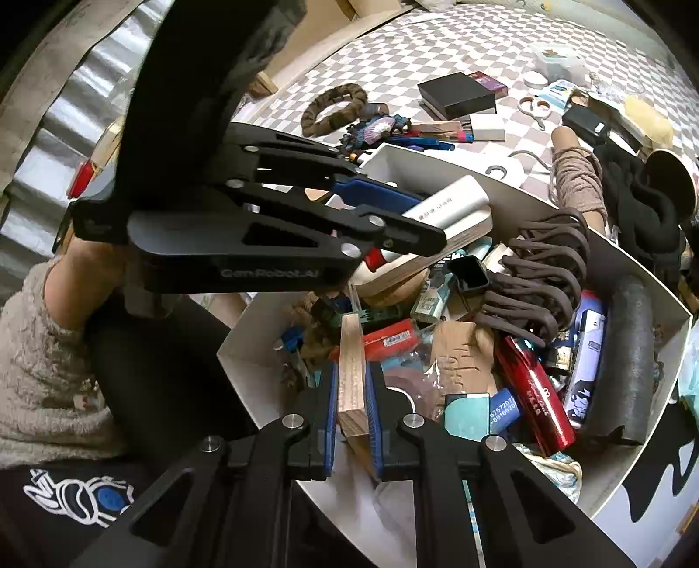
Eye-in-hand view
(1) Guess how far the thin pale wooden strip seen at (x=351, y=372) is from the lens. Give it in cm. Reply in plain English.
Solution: In this image, the depth of the thin pale wooden strip seen at (x=351, y=372) is roughly 11.6 centimetres.
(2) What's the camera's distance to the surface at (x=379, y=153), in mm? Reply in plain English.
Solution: The estimated depth of the surface at (x=379, y=153) from the camera is 207 millimetres.
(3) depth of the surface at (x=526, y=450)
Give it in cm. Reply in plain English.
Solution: The surface at (x=526, y=450) is at a depth of 11.3 centimetres.
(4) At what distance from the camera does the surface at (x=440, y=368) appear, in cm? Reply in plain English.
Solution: The surface at (x=440, y=368) appears at a camera distance of 15.7 centimetres.
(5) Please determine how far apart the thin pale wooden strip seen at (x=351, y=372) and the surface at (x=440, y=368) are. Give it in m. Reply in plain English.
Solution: The Euclidean distance from the thin pale wooden strip seen at (x=351, y=372) to the surface at (x=440, y=368) measures 0.068 metres.
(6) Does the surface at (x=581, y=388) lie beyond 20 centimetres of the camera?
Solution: No.
